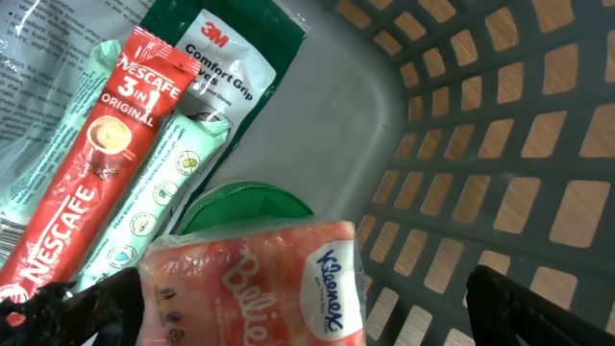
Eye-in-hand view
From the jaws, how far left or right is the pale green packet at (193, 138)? Left: 0.059 metres.
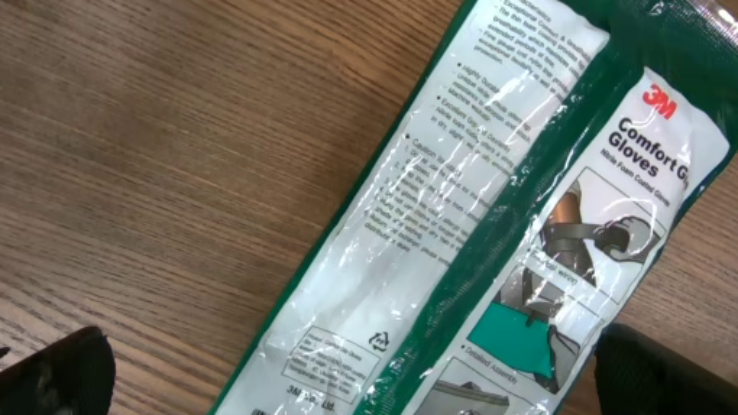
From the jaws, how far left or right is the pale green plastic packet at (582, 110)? Right: 0.090 metres.
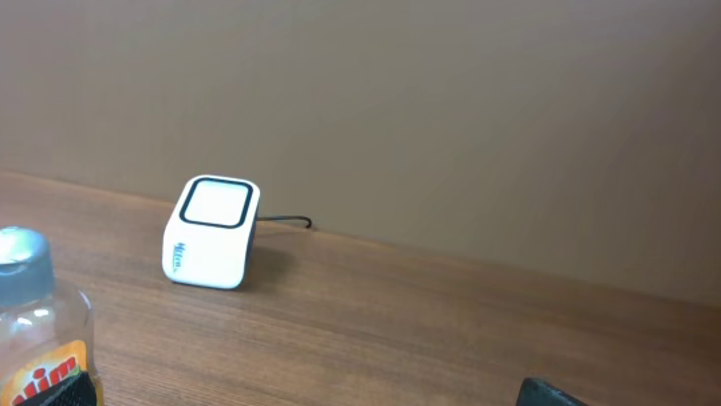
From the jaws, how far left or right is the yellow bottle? Left: 0.128 metres.
